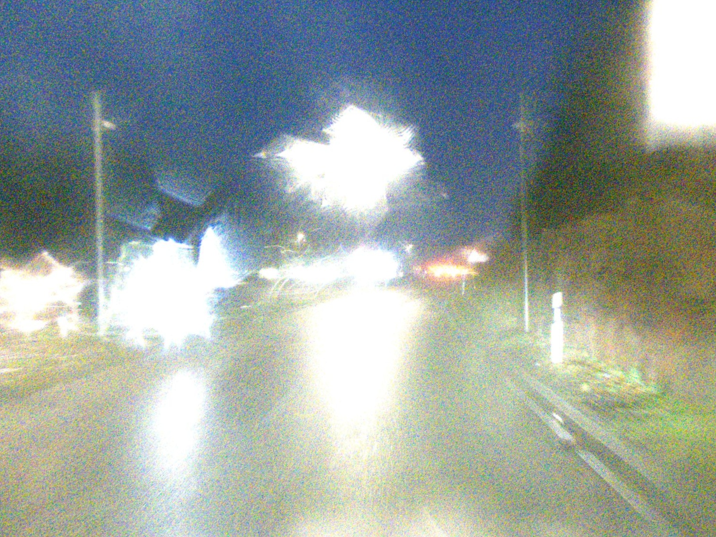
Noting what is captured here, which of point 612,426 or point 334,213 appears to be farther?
point 334,213

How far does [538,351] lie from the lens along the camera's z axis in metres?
12.9

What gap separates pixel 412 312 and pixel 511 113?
37653 millimetres

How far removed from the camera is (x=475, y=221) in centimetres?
5268

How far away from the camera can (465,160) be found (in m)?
52.4

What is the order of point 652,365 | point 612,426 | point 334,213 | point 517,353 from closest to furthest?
point 612,426
point 652,365
point 517,353
point 334,213

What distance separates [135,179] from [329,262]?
1785cm

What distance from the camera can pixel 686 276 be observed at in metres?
7.67

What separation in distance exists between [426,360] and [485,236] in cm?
4074

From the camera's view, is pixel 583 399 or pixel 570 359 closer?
pixel 583 399

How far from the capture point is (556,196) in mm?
31306

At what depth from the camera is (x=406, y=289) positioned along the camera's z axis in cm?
5324

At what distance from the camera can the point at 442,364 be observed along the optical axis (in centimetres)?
1262

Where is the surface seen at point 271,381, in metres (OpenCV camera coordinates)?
(-1.18, 1.49, 10.66)

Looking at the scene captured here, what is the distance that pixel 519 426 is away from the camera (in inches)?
298

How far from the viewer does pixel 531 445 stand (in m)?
7.05

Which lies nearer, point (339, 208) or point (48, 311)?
point (48, 311)

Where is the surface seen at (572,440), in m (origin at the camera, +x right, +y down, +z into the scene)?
(2.04, 1.56, 7.20)

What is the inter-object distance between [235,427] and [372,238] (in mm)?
46072

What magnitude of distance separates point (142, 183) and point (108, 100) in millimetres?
43470

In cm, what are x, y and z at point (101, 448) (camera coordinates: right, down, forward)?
(-226, 151, 692)

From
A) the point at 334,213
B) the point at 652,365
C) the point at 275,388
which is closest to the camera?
the point at 652,365

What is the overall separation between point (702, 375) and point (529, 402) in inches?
90.1
